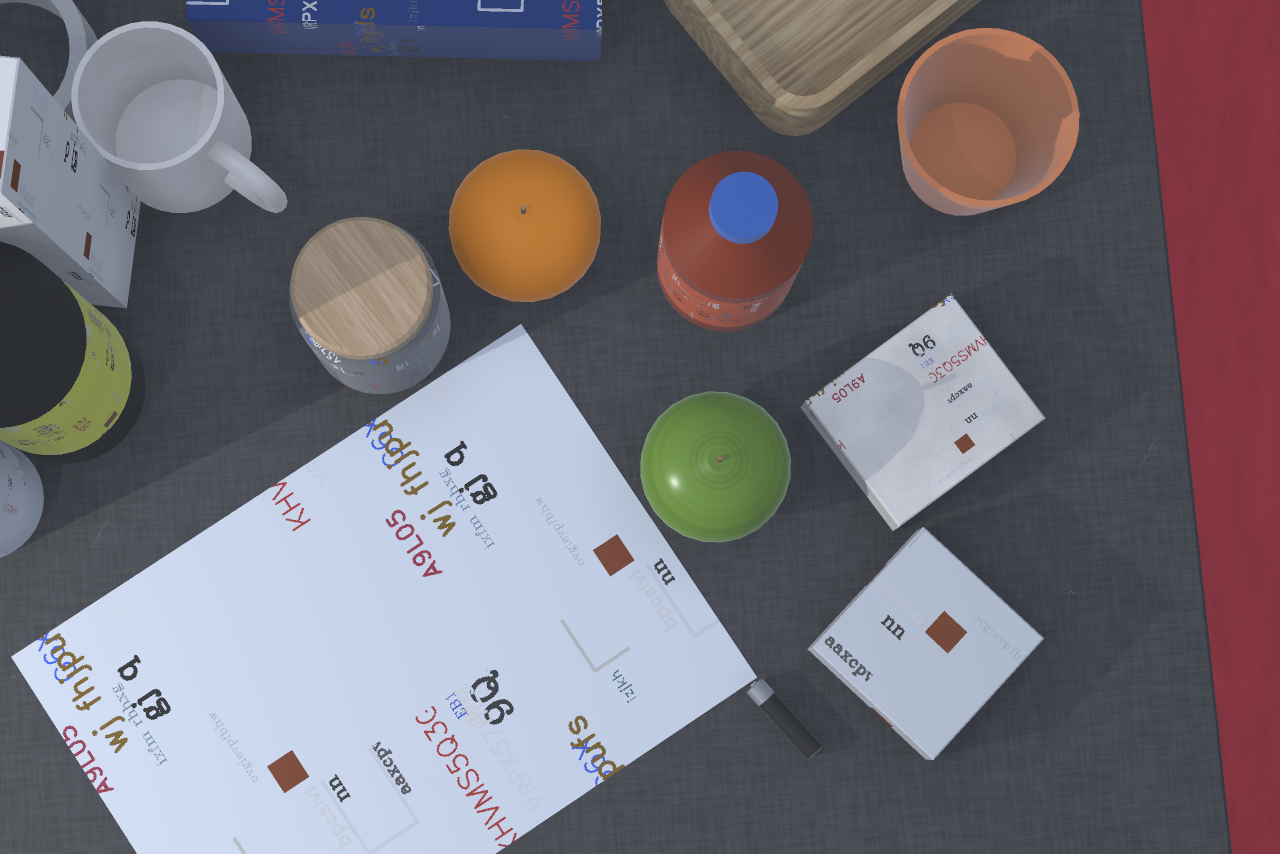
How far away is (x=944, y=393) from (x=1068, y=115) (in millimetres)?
146

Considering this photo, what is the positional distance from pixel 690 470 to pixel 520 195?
6.02 inches

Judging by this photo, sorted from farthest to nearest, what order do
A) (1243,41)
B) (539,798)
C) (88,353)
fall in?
(1243,41)
(539,798)
(88,353)

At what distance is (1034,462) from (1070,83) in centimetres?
19.0

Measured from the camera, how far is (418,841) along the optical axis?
1221 mm

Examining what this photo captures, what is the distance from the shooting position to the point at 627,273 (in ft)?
4.120

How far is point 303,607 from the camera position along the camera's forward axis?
48.52 inches

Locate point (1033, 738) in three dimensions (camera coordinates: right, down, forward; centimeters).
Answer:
(19.3, 15.3, 123.4)

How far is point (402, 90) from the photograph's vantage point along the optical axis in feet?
4.146

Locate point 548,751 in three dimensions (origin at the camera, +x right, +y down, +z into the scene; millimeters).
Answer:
(-45, 158, 1227)

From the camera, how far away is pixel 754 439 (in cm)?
118.5

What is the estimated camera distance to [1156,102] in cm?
195.3

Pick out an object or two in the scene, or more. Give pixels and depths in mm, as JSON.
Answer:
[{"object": "box", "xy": [922, 412], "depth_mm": 1224}]

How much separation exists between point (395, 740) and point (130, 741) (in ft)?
0.421

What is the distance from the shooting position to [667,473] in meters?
1.185

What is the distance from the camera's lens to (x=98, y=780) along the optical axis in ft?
4.004

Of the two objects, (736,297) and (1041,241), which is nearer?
(736,297)

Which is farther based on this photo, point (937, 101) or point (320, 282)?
point (937, 101)
